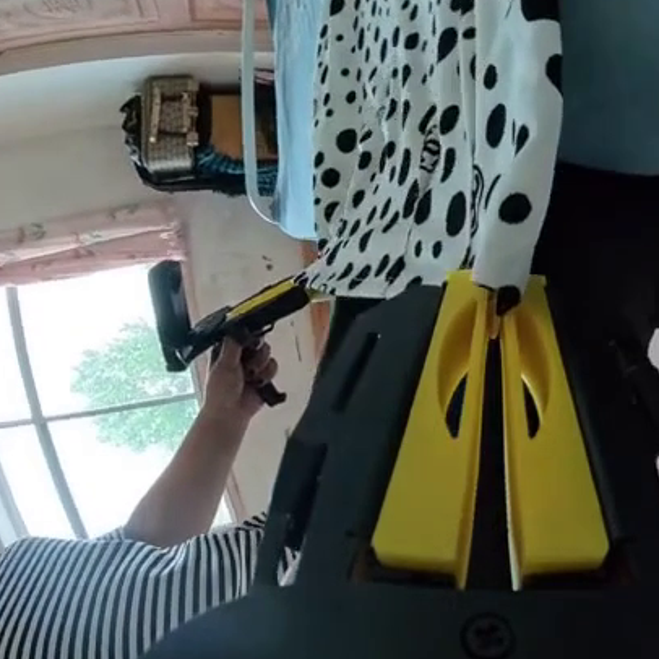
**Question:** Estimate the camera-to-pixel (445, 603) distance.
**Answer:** 2.0 inches

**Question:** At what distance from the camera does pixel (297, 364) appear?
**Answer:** 174.5 inches

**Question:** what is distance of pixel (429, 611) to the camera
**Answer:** 2.0 inches

